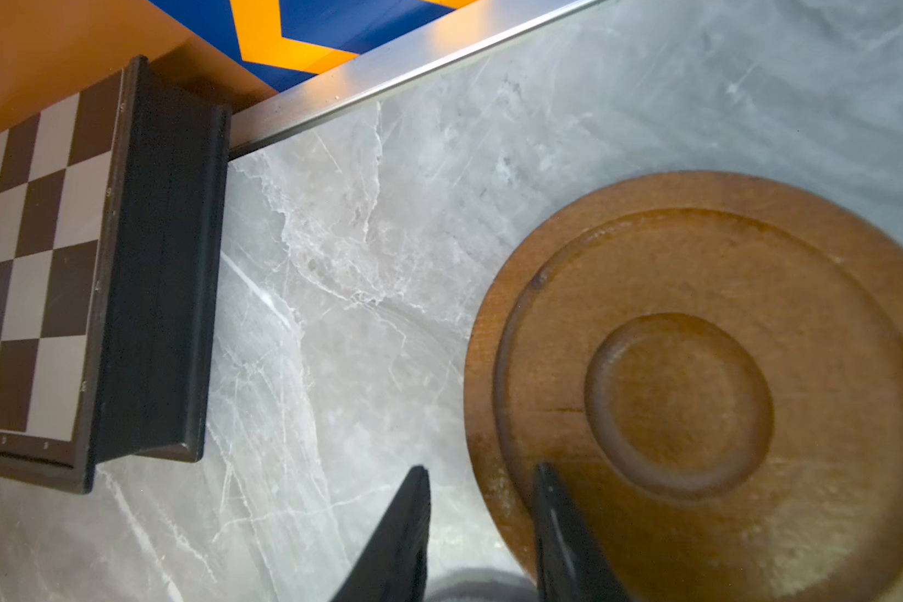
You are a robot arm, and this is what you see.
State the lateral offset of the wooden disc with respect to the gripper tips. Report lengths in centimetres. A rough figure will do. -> right 6 centimetres
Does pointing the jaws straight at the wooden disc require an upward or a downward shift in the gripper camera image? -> up
